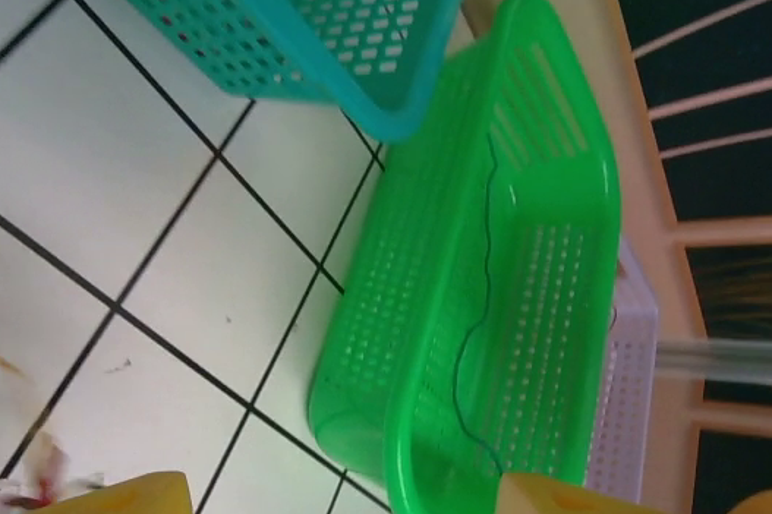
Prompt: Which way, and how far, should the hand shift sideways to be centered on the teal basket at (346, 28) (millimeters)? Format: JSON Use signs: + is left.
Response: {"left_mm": -3}

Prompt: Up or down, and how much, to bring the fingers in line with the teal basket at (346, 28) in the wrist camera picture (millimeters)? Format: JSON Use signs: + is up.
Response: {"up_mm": 60}

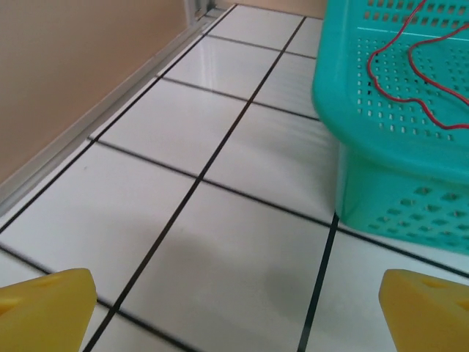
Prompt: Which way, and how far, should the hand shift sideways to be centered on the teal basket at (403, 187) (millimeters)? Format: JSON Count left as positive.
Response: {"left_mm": -71}

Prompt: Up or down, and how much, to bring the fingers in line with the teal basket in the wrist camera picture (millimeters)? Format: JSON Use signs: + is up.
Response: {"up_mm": 14}

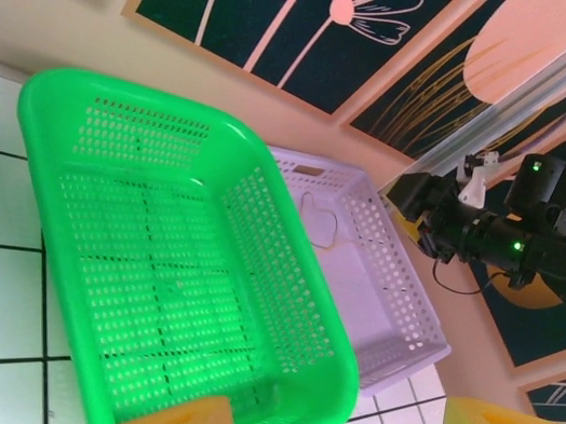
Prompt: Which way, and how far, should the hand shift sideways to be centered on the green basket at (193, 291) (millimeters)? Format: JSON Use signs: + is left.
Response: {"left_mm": 154}

